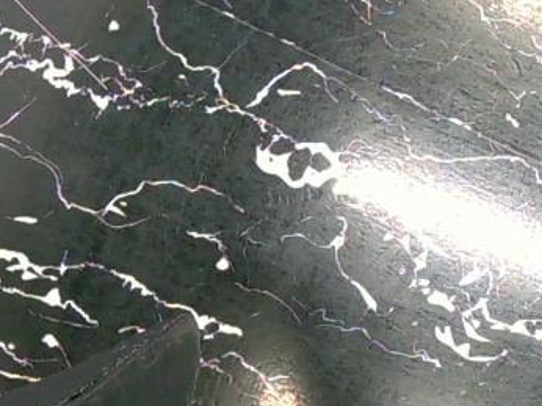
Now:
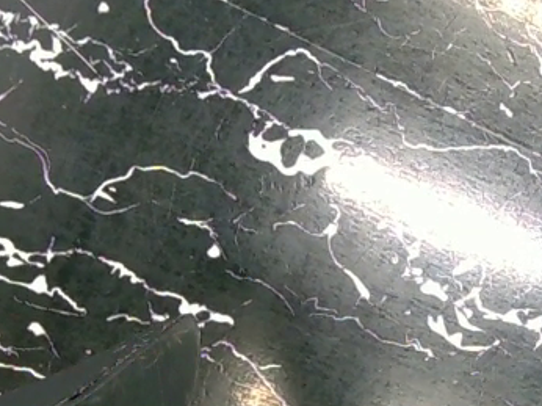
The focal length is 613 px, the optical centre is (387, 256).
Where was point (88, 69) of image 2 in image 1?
[99, 86]
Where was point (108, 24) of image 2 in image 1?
[119, 42]
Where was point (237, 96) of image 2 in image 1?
[244, 110]
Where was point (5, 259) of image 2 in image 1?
[20, 273]
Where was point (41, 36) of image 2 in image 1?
[54, 55]
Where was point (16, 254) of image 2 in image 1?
[30, 268]
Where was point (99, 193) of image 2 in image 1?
[110, 207]
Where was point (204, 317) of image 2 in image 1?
[213, 328]
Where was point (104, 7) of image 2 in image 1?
[114, 25]
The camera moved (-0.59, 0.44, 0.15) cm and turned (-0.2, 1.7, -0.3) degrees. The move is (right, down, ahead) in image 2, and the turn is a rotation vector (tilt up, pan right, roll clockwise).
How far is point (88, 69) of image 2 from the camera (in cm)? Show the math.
In image 1: (99, 86)
Lens distortion: small
With the camera's turn undone = (99, 86) rotated by (0.2, -1.7, 0.3) degrees = (77, 80)
Disparity in x = 77 - 88 = -11 px
Pixels from centre = 77 - 387 = -310 px
Depth = (focal length * move right - pixels from centre * move ahead) / disparity = (613 * (-0.59) - (-310) * 0.15) / (-11) = (-361.67 - (-46.5)) / (-11) = -315.17 / (-11) = 28.7 cm
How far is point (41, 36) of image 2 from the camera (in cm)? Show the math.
In image 1: (54, 55)
Lens distortion: small
With the camera's turn undone = (54, 55) rotated by (0.2, -1.7, 0.3) degrees = (31, 47)
Disparity in y = 47 - 36 = 11 px
Pixels from centre = 47 - 256 = -209 px
Depth = (focal length * move down - pixels from centre * move ahead) / disparity = (613 * 0.44 - (-209) * 0.15) / 11 = (269.72 - (-31.35)) / 11 = 301.07 / 11 = 27.4 cm
